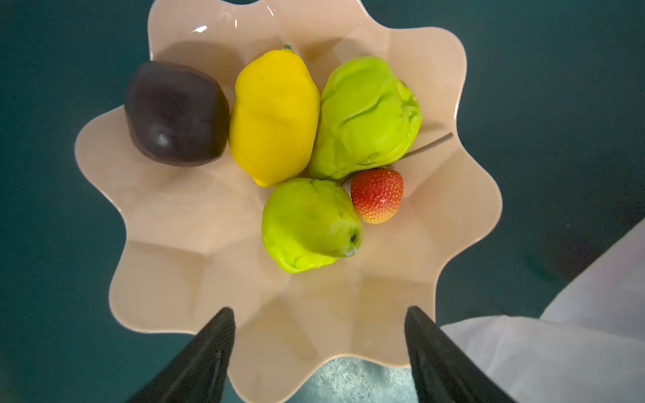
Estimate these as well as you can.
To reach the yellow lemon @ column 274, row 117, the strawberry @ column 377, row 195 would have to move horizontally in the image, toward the left.
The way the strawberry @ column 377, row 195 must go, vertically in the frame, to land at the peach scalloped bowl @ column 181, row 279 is down.
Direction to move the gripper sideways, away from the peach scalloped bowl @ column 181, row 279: right.
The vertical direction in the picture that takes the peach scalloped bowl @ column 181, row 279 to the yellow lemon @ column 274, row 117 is up.
